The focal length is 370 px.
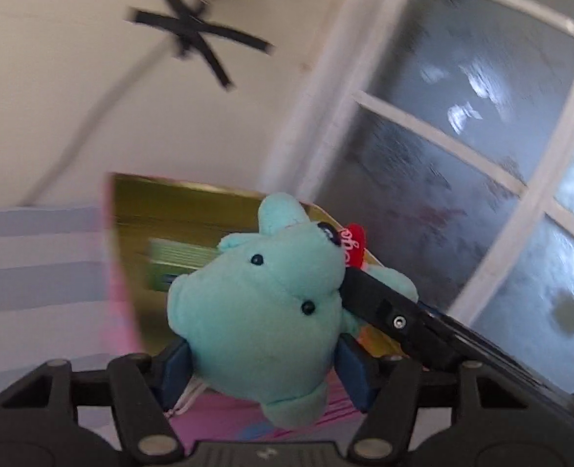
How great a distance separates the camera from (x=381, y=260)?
23.95 inches

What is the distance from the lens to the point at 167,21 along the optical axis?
375 millimetres

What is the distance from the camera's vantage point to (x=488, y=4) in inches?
17.34

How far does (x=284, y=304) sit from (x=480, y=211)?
476 mm

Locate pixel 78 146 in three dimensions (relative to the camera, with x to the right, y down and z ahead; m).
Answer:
(-0.251, -0.110, 0.385)

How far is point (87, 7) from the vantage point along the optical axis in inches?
11.66

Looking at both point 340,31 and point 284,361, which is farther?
point 340,31

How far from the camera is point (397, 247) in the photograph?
0.59m

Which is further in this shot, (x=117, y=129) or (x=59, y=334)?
(x=117, y=129)

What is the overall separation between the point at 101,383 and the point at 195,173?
0.50m

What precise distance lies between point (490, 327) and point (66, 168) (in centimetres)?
60.9

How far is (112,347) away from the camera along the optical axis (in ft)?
0.80

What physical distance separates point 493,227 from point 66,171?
0.58 meters

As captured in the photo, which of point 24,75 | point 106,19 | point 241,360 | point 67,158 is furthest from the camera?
point 67,158

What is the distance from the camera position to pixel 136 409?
0.227 feet

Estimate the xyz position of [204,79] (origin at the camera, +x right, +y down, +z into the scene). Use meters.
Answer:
(-0.111, -0.216, 0.468)

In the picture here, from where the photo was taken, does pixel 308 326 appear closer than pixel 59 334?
Yes

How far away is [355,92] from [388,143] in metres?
0.11

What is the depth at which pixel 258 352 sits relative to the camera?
0.376 ft

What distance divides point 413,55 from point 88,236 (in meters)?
0.56

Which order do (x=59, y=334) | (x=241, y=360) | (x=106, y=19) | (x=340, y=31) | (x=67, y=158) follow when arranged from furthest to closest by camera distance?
(x=340, y=31) > (x=67, y=158) > (x=106, y=19) > (x=59, y=334) > (x=241, y=360)

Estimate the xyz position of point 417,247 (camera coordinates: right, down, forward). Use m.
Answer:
(0.211, 0.021, 0.566)

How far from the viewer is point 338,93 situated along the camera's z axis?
614mm
